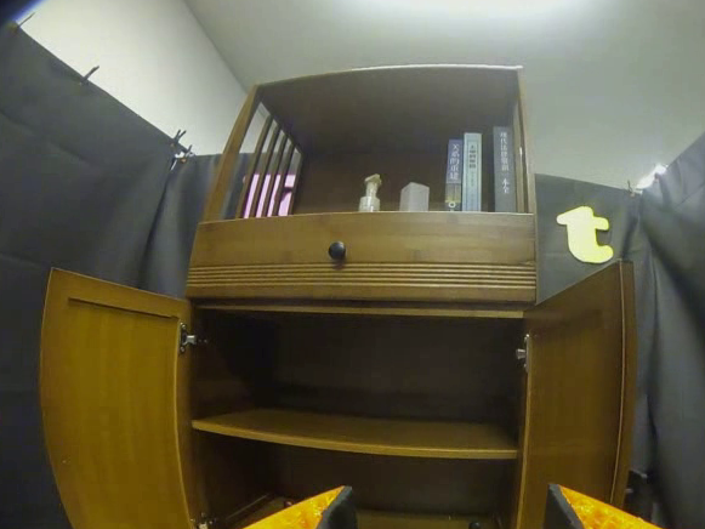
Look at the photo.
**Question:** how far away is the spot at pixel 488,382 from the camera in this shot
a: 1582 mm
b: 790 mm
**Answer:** b

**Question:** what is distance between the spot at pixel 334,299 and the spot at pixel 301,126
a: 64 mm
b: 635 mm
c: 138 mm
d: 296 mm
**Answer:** b

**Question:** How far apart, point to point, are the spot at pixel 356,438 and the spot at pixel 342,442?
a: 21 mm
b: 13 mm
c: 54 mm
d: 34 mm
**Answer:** d

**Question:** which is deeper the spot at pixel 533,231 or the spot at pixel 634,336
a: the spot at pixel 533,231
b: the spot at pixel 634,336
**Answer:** a

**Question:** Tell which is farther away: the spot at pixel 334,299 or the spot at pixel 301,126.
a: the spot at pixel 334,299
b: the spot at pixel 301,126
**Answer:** b

